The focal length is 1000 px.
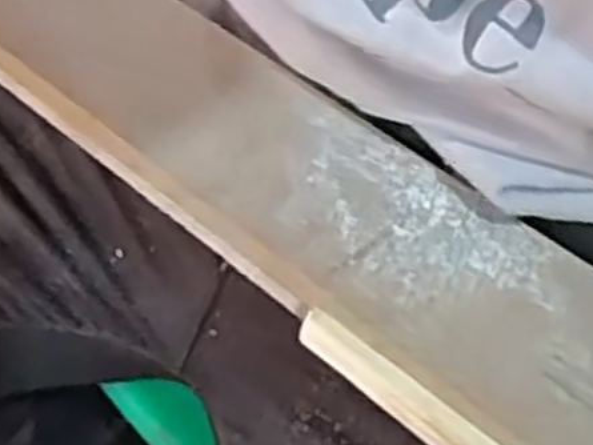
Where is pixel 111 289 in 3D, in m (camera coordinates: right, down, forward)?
(-0.067, 0.024, 0.360)

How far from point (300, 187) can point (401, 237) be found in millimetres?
32

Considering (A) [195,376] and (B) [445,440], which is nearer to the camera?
(B) [445,440]

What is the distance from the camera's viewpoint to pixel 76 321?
1.202 feet

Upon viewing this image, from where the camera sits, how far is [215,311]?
0.337 m

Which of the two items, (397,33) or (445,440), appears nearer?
(445,440)

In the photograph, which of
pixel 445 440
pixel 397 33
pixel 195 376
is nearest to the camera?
pixel 445 440

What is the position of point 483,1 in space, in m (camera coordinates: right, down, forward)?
(0.049, -0.058, 0.261)

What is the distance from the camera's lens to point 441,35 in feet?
0.883

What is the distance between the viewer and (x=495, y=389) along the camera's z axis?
247 millimetres

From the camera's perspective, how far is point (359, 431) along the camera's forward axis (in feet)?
0.997

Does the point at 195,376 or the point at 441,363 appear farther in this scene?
the point at 195,376

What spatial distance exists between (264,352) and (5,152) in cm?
12.2

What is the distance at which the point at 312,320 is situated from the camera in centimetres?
25.9

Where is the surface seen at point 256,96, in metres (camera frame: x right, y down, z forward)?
(-0.013, -0.040, 0.312)

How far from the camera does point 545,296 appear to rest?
0.893 ft

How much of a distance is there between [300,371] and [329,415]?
0.016m

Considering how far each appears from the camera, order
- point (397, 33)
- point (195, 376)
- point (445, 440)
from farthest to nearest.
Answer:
point (195, 376)
point (397, 33)
point (445, 440)

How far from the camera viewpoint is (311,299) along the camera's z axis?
10.21 inches

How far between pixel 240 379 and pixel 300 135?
0.286 ft

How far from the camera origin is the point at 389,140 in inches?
12.04

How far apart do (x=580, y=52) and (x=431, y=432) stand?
0.099 metres

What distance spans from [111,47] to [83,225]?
0.074m
